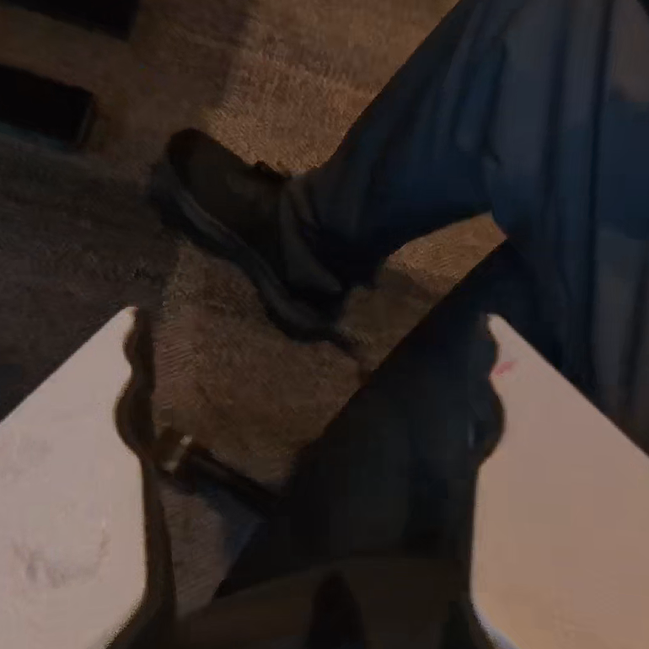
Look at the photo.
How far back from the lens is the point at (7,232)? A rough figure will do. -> 0.82 metres
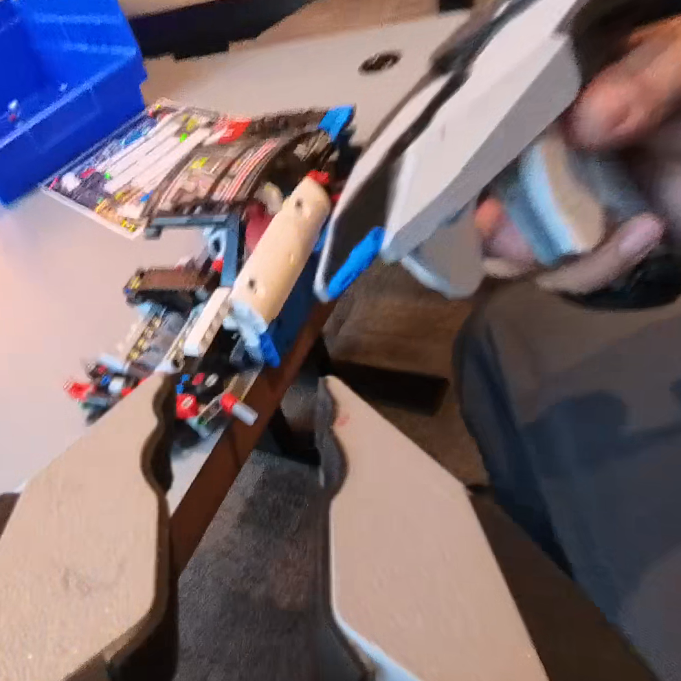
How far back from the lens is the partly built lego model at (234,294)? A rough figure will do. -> 0.27 metres
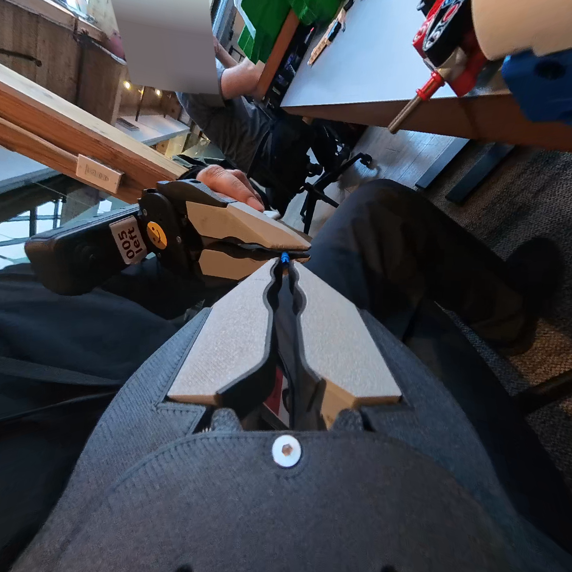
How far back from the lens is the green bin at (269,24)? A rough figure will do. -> 0.62 metres
